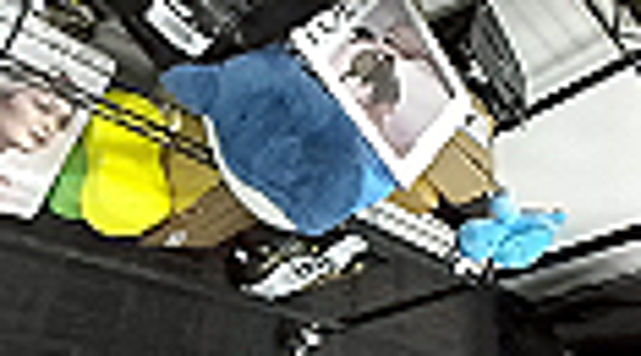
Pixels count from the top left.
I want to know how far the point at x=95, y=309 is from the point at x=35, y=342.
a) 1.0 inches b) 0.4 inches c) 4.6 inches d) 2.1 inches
c
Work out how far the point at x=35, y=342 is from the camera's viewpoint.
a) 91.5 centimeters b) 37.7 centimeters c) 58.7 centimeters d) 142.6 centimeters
a
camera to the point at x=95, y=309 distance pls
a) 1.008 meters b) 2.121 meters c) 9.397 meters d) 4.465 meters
a
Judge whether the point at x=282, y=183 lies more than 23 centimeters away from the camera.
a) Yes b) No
a
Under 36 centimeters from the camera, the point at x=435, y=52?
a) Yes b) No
b
